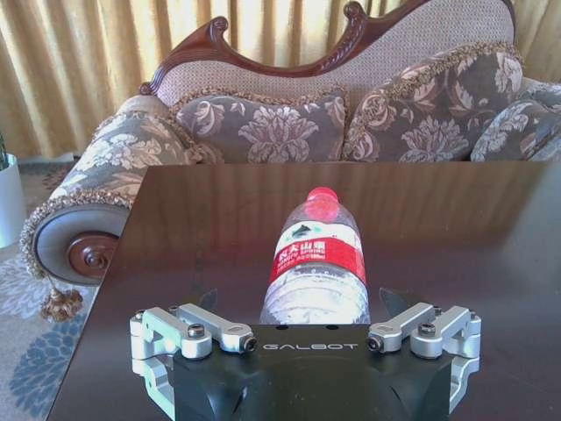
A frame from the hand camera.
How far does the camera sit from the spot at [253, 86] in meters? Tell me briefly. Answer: Roughly 1.44 m.
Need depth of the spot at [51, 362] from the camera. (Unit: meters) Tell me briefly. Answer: I'd estimate 1.07 m.
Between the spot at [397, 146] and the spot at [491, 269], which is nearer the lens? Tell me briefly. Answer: The spot at [491, 269], by the look of it.
